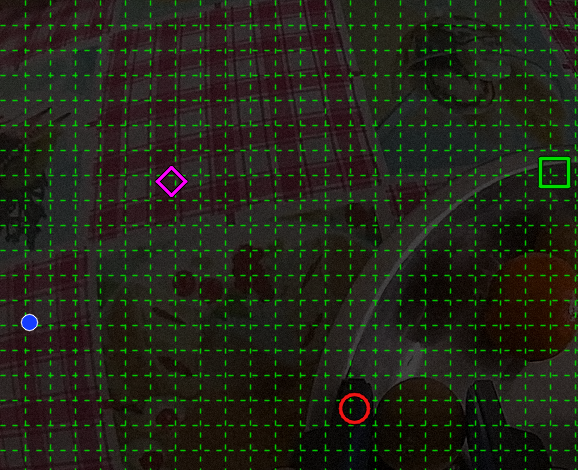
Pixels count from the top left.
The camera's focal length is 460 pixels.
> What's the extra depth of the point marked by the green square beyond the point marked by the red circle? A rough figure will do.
About 0.04 m
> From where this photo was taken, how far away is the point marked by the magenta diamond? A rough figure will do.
About 0.19 m
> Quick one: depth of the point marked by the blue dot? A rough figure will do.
About 0.17 m
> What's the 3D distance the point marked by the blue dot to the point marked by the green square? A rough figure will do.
About 0.21 m
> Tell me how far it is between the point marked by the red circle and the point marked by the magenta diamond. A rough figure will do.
About 0.12 m
